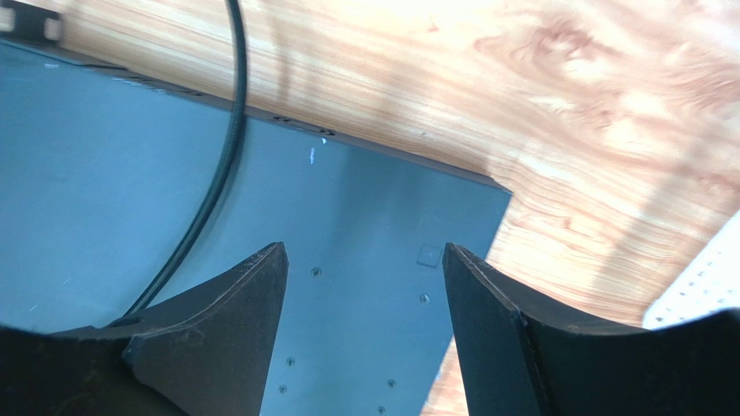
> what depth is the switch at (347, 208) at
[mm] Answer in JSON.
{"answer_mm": 216}
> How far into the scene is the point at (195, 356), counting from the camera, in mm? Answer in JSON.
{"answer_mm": 72}
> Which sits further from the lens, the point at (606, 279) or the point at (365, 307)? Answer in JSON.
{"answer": "point at (606, 279)"}
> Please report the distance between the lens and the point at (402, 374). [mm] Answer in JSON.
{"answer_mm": 252}
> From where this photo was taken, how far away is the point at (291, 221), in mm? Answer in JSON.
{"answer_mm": 216}
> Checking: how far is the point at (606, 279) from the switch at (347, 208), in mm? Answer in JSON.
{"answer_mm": 220}
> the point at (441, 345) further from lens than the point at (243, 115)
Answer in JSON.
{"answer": true}
